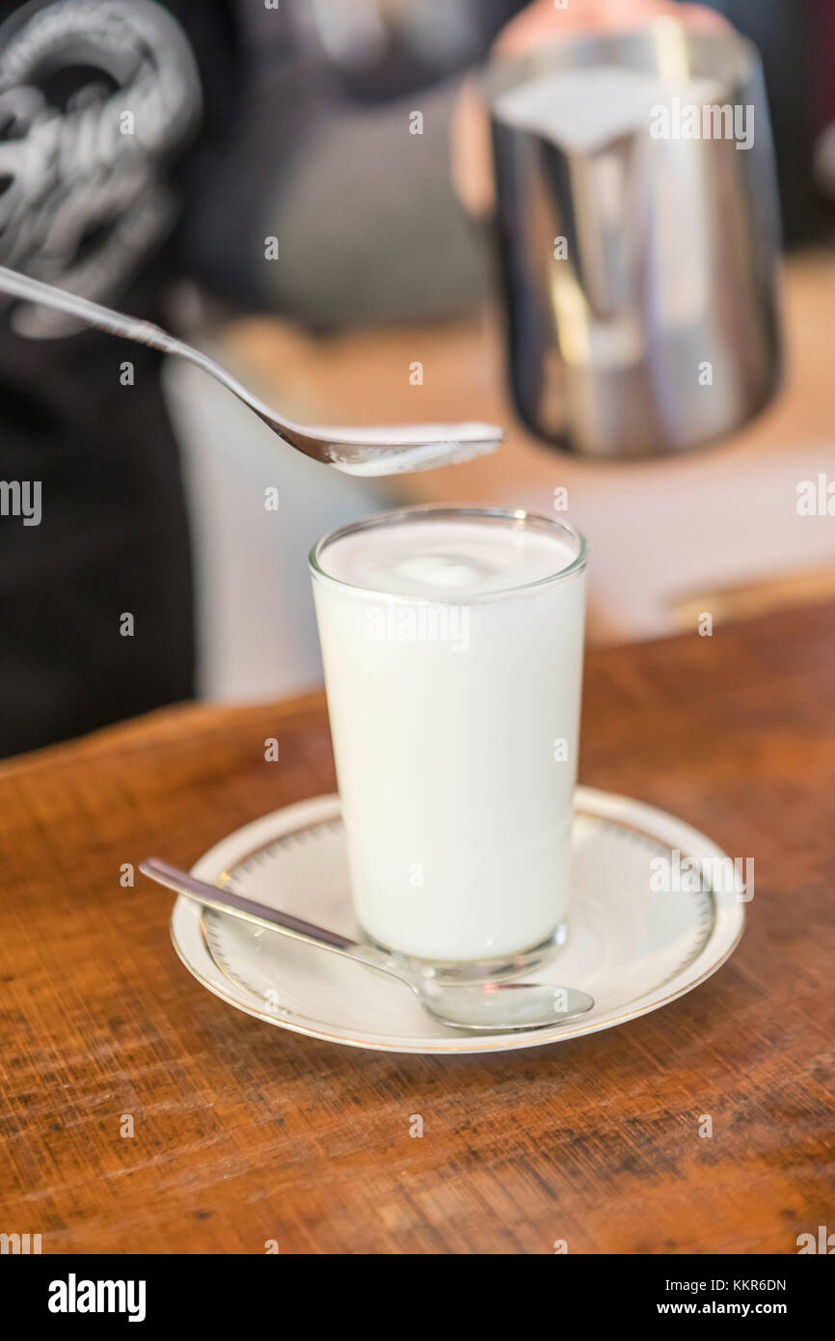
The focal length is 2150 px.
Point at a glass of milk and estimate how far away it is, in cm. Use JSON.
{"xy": [454, 725], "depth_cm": 50.2}
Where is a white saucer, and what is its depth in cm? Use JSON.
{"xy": [385, 1013], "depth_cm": 50.5}
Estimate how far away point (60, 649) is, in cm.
84.2
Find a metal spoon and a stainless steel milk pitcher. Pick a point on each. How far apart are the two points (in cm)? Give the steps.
Metal spoon: pixel (429, 990), depth ~ 50.3 cm
Stainless steel milk pitcher: pixel (636, 240), depth ~ 70.2 cm
Offset in the image plane ~ 22.6 cm
Depth offset = 70.2 - 50.3 = 19.9 cm
Straight-line distance = sqrt(offset in the image plane**2 + depth offset**2) = sqrt(22.6**2 + 19.9**2) = 30.1 cm
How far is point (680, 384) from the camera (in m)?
0.708
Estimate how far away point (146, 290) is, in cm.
88.1
